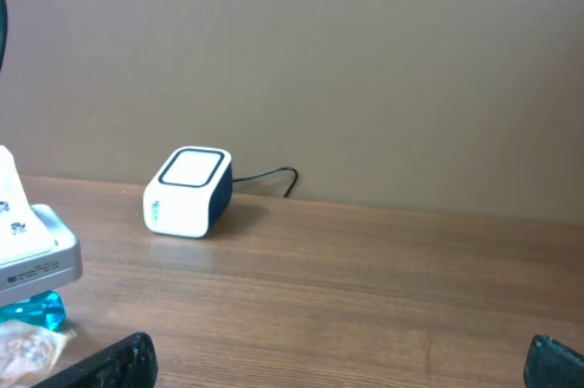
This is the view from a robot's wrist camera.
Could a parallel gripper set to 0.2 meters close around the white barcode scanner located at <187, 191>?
yes
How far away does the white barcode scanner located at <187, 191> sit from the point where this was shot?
0.494 meters
